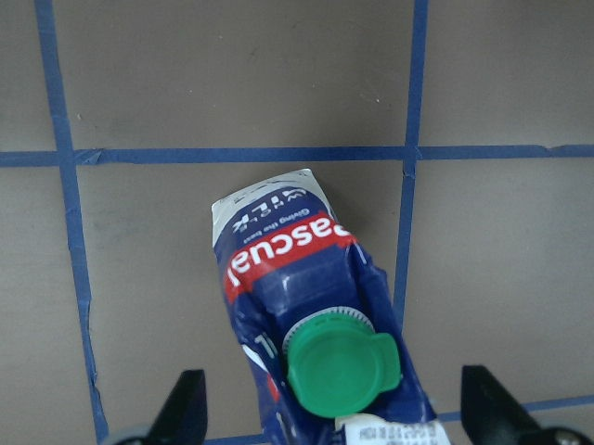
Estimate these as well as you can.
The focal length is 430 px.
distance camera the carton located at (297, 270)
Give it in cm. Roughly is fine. 14
